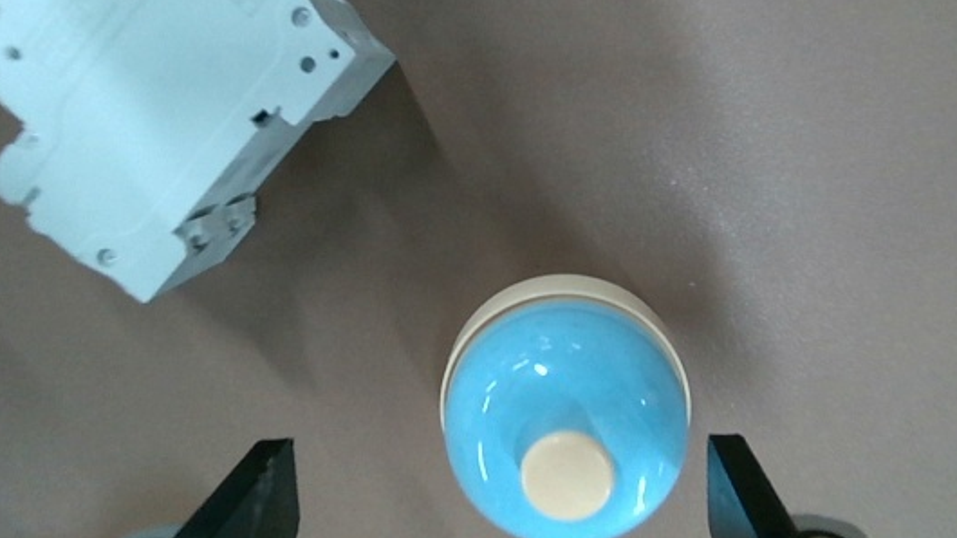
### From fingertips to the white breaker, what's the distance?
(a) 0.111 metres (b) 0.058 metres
a

